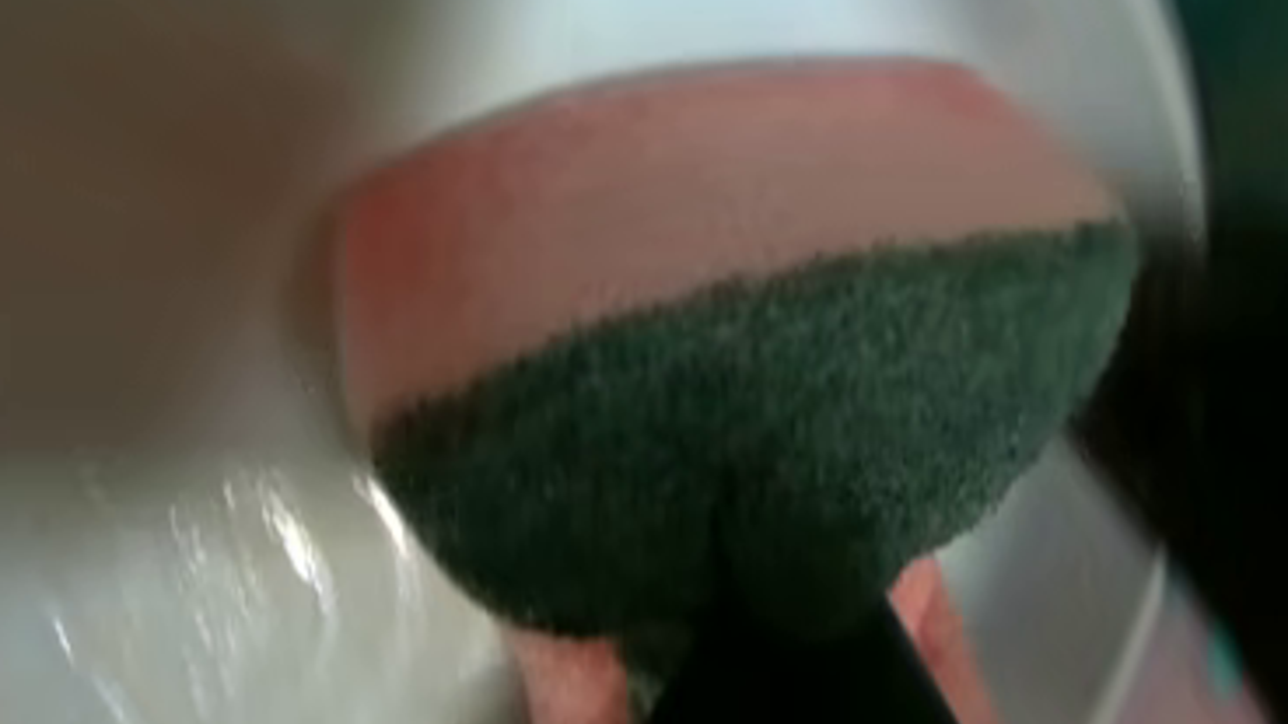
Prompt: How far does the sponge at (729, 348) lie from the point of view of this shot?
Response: It's about 7.9 cm away.

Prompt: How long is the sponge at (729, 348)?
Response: Maybe 5.9 cm.

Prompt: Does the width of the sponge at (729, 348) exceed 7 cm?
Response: No

